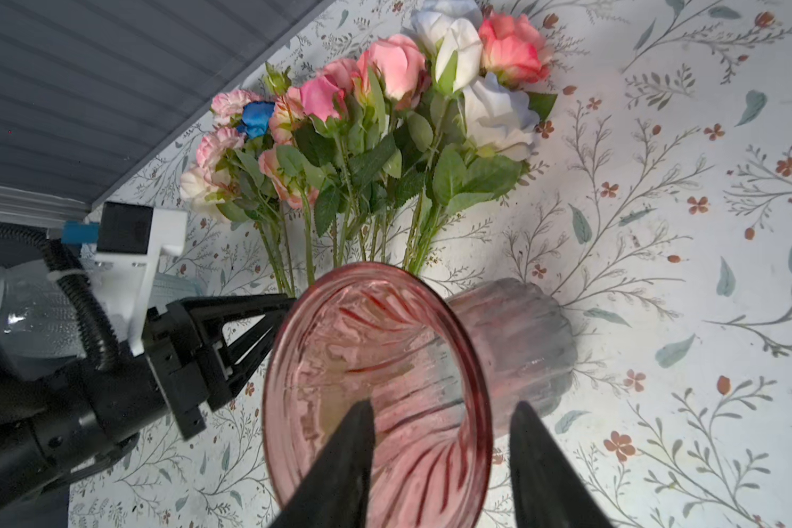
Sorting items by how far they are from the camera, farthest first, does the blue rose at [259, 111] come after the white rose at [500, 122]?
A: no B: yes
A: no
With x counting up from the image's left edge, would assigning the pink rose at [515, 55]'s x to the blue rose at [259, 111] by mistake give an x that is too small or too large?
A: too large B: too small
A: too large
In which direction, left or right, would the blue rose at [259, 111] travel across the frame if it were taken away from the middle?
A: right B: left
B: left
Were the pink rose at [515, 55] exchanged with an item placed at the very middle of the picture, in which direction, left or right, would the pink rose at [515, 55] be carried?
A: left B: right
A: left
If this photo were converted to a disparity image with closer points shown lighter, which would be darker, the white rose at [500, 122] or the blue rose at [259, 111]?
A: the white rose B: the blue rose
B: the blue rose
